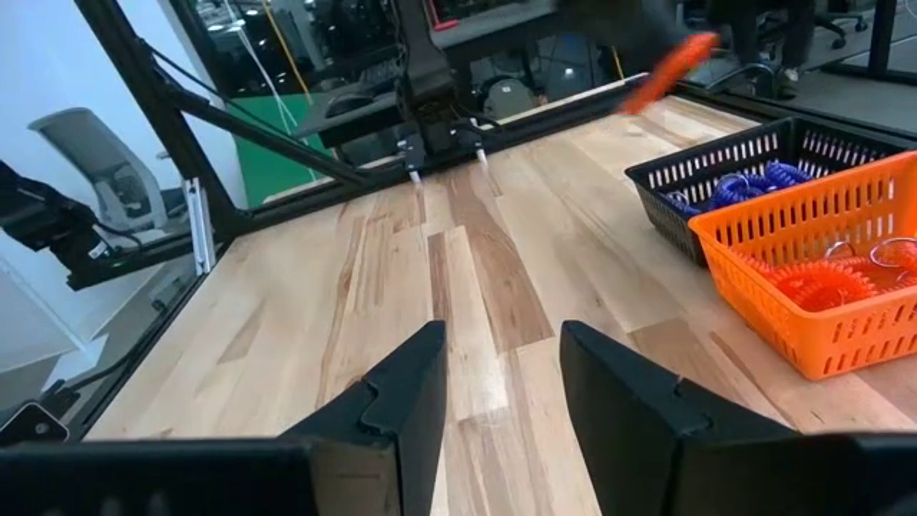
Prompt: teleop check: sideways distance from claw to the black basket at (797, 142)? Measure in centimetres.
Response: right 26.9 centimetres

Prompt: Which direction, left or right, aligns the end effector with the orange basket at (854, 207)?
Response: right

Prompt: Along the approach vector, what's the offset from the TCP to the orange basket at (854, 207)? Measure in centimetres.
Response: 20.1 centimetres

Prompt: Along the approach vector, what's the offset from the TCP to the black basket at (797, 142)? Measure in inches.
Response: 12.0 inches

